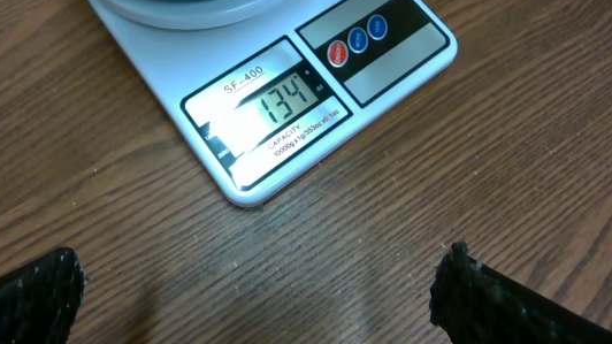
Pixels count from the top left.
Q1. How close are the fingertips to the scale at (197, 38), distance-wise? Report lengths in cm.
A1. The fingertips are 13.9 centimetres from the scale at (197, 38).

